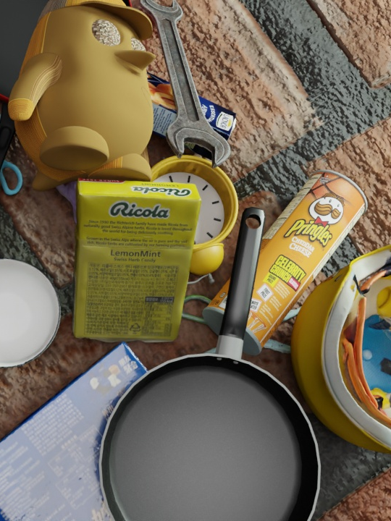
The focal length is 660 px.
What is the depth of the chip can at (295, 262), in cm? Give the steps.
Edge pixels: (338, 172), (218, 332)
True size across the view ~ 22.3 cm
Apparent size = sqrt((338 - 218)**2 + (332 - 172)**2) = 200 px
Depth = focal length * true size / apparent size = 660 * 22.3 / 200 = 73.6 cm
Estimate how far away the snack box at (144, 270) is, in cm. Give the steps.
Edge pixels: (138, 181), (138, 341)
True size across the view ~ 16.7 cm
Apparent size = 341 - 181 = 160 px
Depth = focal length * true size / apparent size = 660 * 16.7 / 160 = 68.9 cm
